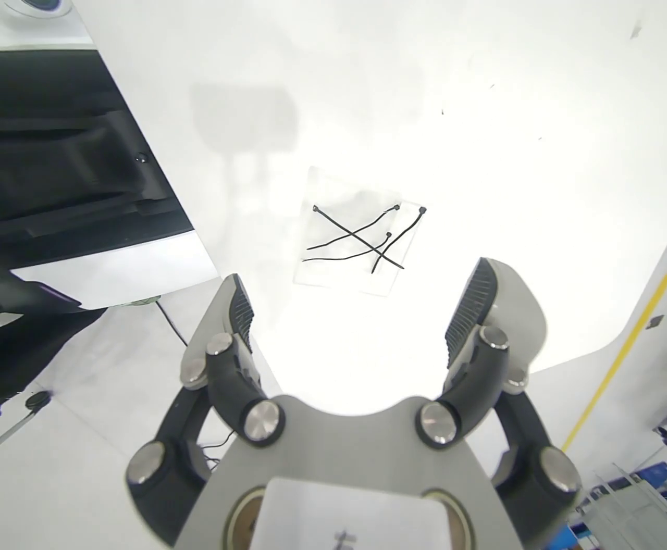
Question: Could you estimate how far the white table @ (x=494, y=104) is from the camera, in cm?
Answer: 20.6 cm

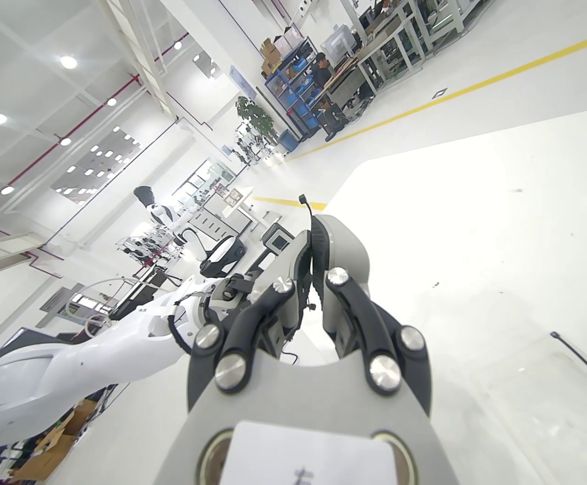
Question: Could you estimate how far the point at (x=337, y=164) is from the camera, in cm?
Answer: 287.9 cm

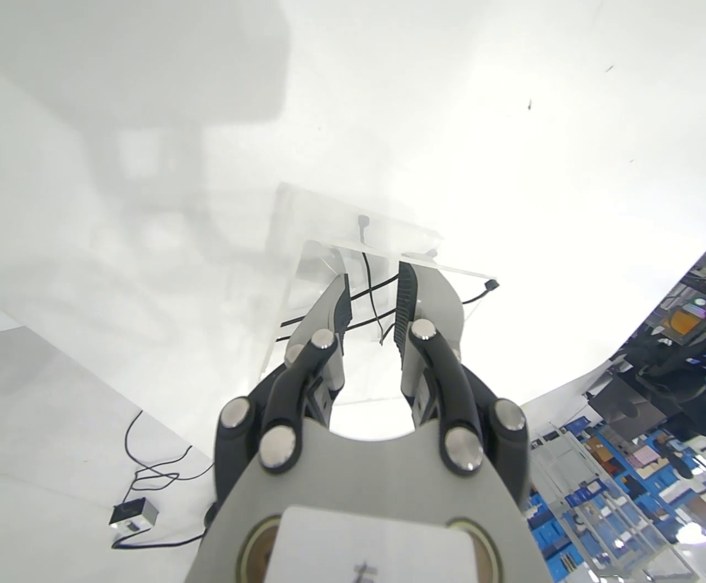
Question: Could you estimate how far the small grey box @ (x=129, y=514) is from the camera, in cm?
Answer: 132.4 cm

